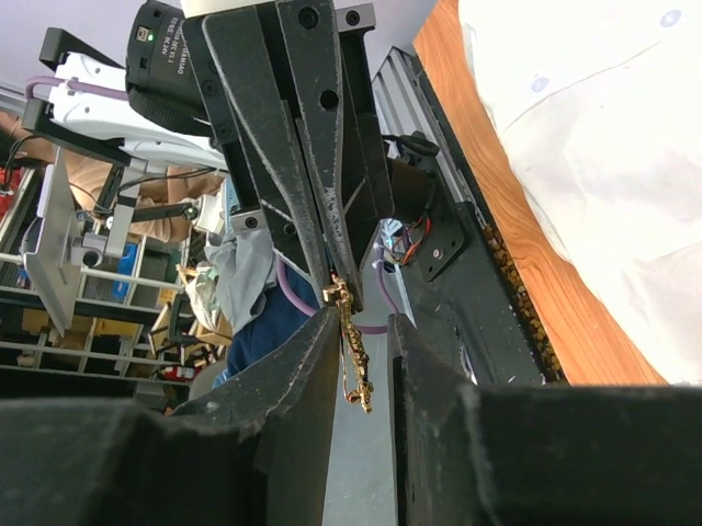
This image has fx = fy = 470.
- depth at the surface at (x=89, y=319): 4336 millimeters
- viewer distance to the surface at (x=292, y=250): 209 millimeters
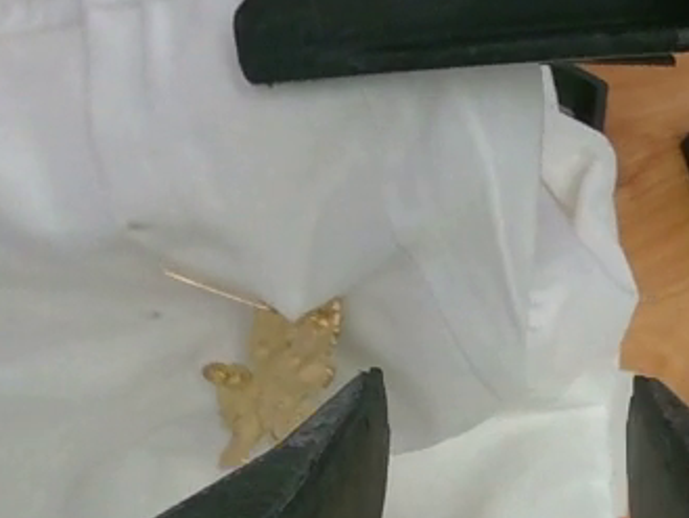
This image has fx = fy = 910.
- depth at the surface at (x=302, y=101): 164 millimeters
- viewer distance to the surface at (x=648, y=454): 114 millimeters
